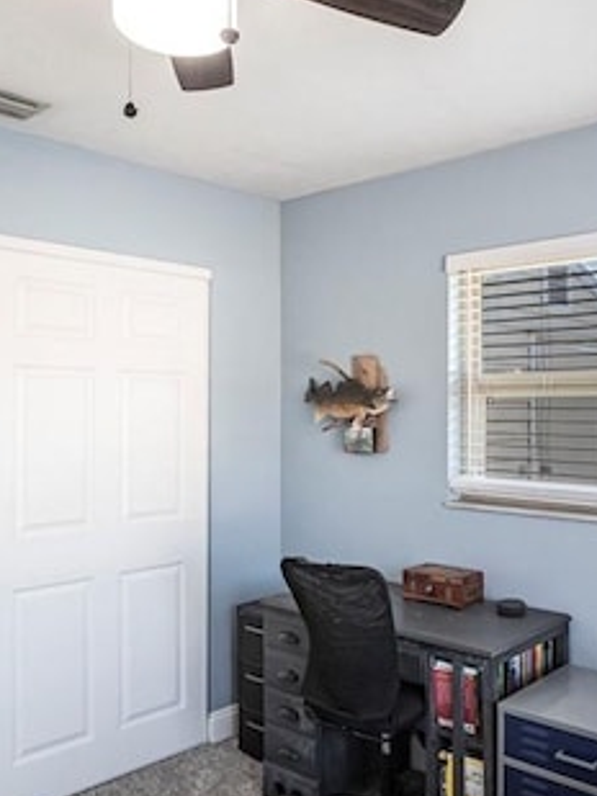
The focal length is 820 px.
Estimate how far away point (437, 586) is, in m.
3.18
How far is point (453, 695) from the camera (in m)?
2.69
